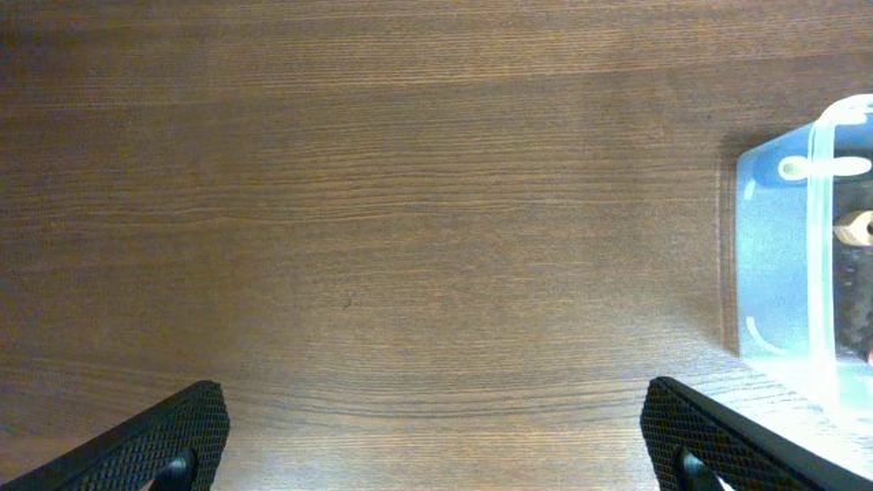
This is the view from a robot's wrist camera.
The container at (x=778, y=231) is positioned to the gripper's right.
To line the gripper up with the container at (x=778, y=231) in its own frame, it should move 25.9 centimeters to the right and 6.4 centimeters down.
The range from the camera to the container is 33.4 centimeters.
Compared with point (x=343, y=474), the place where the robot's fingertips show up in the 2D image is higher.
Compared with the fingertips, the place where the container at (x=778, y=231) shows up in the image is higher.
